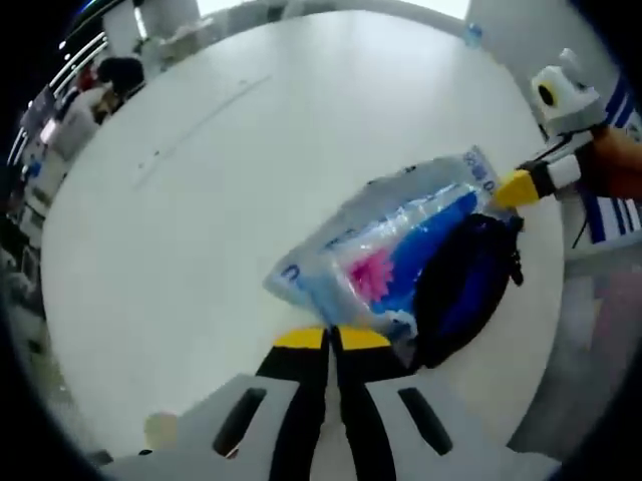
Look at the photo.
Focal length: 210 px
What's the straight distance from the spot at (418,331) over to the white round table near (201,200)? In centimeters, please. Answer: Straight line: 22.3 cm.
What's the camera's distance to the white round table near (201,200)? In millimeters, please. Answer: The depth is 189 mm.
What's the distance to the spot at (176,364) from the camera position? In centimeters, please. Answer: Estimated at 12.5 cm.
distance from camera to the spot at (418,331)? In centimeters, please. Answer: That's 11.6 cm.
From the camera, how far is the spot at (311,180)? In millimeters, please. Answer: About 197 mm from the camera.
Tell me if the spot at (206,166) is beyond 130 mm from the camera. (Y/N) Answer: Y
